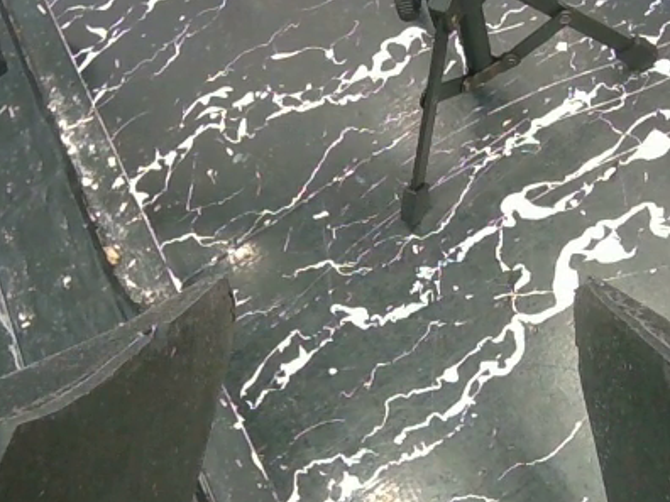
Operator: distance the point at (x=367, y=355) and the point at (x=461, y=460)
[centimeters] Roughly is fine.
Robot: It comes to 7 cm.
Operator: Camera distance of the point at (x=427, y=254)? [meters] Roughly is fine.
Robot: Roughly 0.34 m from the viewpoint.
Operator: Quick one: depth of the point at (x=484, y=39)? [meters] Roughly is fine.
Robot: Around 0.32 m.
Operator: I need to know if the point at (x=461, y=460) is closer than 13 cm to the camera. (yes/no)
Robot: no
